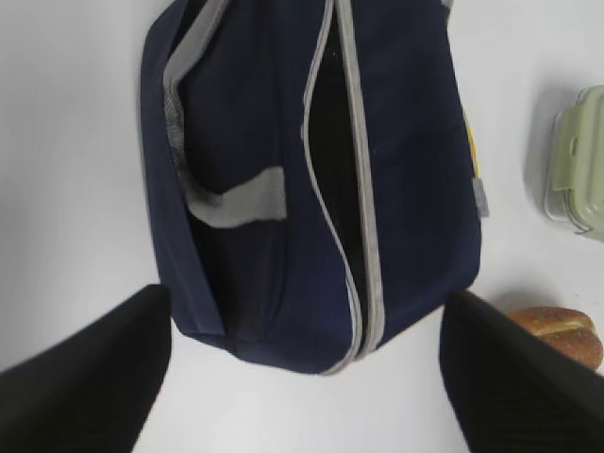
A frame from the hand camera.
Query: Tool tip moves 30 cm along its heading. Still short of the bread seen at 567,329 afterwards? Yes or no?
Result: No
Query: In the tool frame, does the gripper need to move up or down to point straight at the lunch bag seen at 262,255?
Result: The gripper should go down.
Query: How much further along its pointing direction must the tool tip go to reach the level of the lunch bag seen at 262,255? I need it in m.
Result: 0.106 m ahead.
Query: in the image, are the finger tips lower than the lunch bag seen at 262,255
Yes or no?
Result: Yes.
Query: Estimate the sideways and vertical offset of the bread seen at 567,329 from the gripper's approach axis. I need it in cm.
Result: Shift 23.2 cm right and 17.5 cm down.
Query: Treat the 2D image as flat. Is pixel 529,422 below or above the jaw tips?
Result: Pixel 529,422 appears below the jaw tips in the 2D image.
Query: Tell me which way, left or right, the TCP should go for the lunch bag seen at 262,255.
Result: It's left for the lunch bag seen at 262,255.
